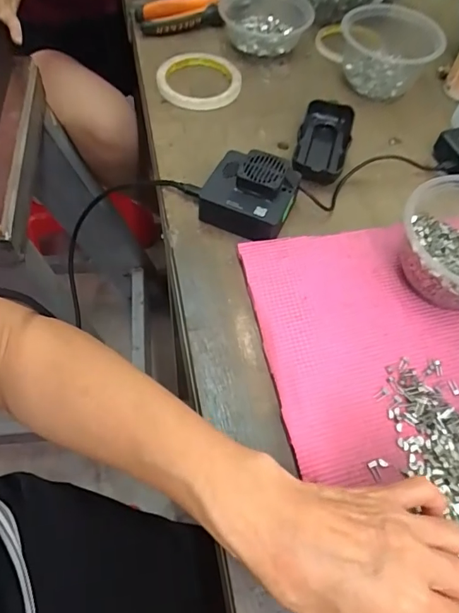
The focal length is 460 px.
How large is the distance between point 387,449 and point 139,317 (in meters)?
0.769

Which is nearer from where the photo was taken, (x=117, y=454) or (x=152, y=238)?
(x=117, y=454)

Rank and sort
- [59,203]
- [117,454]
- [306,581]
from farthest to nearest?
[59,203] → [117,454] → [306,581]

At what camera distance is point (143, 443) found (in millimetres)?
264

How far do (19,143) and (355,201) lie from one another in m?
0.385

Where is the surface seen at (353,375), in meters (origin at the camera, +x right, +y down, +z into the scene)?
(0.095, 0.053, 0.358)

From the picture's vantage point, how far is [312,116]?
505 mm

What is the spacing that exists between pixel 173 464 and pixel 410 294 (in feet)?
0.844

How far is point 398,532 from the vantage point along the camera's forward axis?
0.785 ft

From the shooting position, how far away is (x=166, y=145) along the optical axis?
499 mm

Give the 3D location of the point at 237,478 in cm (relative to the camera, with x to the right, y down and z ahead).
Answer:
(0.4, 9.1, 24.6)

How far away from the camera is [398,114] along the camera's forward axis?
0.534m

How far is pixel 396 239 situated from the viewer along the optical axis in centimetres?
42.3

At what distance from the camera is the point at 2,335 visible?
287 mm

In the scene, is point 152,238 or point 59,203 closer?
point 59,203

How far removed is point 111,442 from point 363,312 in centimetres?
23.0

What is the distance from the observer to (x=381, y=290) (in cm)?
40.3

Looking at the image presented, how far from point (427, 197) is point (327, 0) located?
1.217ft

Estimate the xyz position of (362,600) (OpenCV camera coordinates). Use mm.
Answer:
(63, 140, 222)

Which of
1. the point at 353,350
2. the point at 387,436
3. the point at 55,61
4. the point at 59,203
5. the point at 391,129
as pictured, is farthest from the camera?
the point at 59,203

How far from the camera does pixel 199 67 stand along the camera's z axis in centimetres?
54.8

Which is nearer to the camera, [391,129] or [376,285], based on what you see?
[376,285]

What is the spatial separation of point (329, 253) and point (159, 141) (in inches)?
9.21
